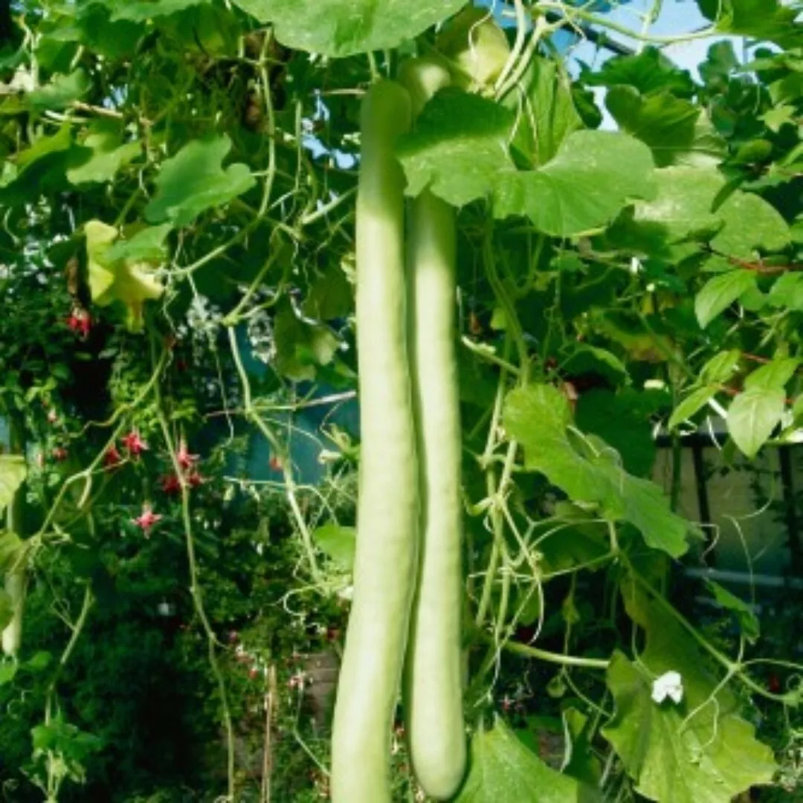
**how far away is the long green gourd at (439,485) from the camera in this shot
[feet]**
7.0 ft from the camera.

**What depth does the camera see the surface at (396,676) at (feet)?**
Its depth is about 6.8 ft.

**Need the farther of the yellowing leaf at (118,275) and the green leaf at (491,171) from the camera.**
The yellowing leaf is the farther one.

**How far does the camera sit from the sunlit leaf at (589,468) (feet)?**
Roughly 7.2 ft from the viewpoint.

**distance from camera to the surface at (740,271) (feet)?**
Estimated at 8.2 ft.

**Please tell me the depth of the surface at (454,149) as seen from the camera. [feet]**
I'd estimate 6.9 ft.

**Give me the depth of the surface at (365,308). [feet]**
Maybe 6.9 ft.

